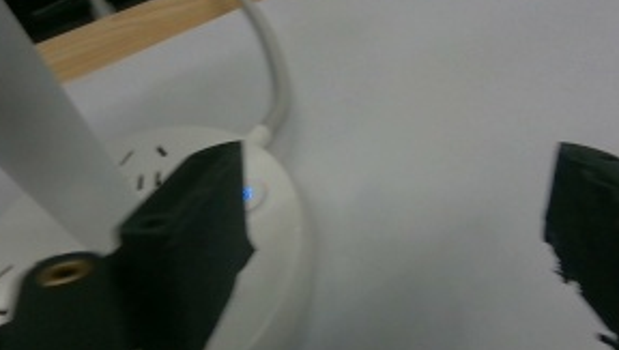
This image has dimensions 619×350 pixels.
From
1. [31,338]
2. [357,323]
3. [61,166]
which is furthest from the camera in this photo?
[357,323]

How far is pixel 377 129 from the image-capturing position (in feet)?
0.72

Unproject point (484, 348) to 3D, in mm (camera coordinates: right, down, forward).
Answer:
(58, 57, 151)

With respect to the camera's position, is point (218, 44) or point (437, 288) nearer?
point (437, 288)

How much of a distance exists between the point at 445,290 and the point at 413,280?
0.040 feet

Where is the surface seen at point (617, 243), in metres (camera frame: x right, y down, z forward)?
(0.051, 0.012, 0.073)

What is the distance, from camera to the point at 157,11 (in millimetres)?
355

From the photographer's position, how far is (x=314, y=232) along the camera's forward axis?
0.19 m

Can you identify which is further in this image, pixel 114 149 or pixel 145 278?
pixel 114 149

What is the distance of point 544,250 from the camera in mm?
168

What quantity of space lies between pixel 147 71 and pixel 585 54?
0.803 ft

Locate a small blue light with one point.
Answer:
[250, 194]

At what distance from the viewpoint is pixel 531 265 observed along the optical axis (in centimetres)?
16.6

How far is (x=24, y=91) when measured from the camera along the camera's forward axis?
0.11 meters

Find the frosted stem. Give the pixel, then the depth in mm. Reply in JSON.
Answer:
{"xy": [5, 101], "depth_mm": 106}

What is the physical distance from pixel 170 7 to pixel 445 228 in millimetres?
279

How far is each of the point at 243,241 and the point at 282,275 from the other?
5.1 cm

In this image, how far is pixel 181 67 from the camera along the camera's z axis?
0.28 meters

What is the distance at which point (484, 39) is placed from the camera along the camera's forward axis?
0.832 feet
